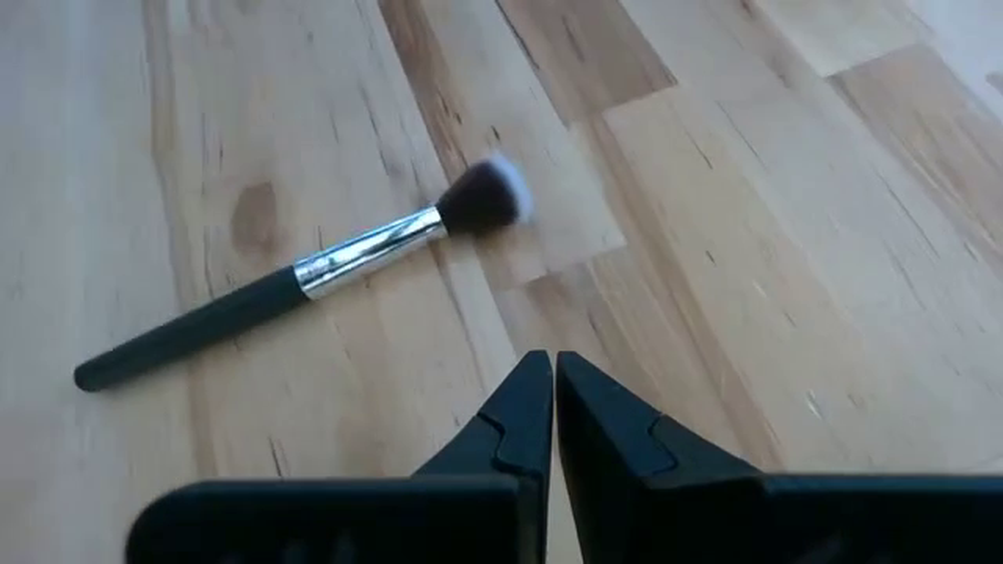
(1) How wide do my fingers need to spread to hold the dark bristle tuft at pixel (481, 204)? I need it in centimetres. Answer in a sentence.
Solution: The true width of the dark bristle tuft at pixel (481, 204) is 2.6 cm.
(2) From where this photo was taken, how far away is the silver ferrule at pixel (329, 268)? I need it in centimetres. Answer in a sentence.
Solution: The depth of the silver ferrule at pixel (329, 268) is 14.9 cm.
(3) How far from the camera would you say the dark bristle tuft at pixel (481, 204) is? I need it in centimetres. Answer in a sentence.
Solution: The depth of the dark bristle tuft at pixel (481, 204) is 15.1 cm.
